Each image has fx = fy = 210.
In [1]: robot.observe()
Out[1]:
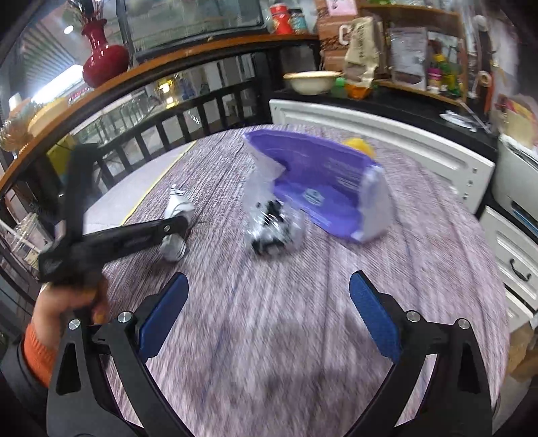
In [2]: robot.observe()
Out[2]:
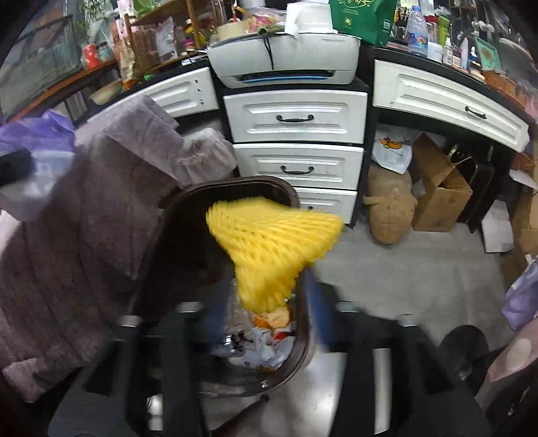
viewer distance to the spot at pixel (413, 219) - 800 mm.
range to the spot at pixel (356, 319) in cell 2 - 77 mm.
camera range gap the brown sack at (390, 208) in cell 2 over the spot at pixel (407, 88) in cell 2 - 284 mm.
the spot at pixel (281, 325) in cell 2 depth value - 395 mm.
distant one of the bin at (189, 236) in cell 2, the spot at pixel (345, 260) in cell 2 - The spot at pixel (345, 260) in cell 2.
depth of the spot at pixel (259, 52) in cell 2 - 396 mm.
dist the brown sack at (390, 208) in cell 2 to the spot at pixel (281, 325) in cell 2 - 579 mm.
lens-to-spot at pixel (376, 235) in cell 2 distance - 761 mm.
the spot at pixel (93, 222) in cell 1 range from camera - 328 mm.
